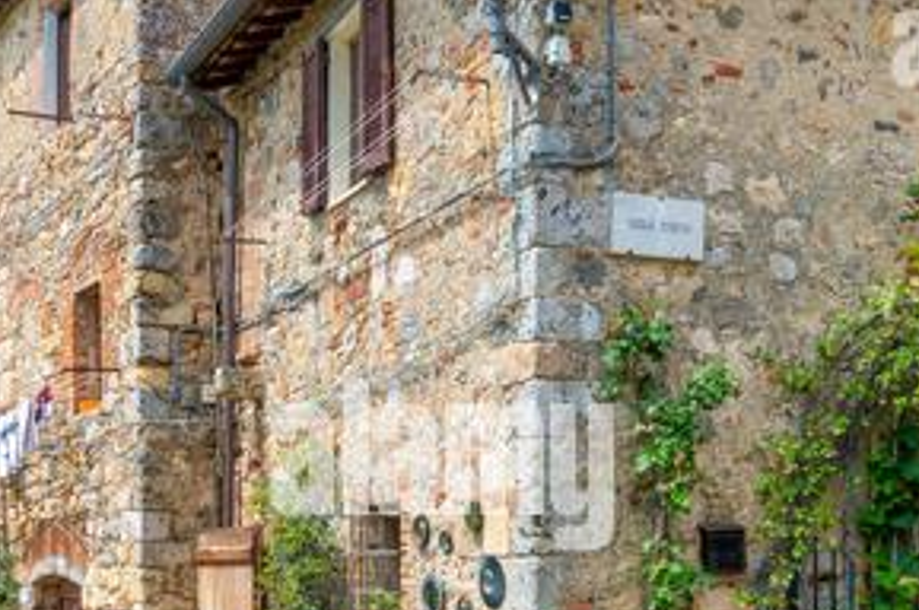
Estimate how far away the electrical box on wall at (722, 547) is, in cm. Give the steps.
Opposite edges: (722, 525), (722, 576)
True span ≈ 24.9 cm
Span in the image = 576 - 525 = 51 px
Focal length ≈ 1320 px
Distance from the camera = focal length × true span / span in the image = 1320 × 24.9 / 51 = 644.5 cm
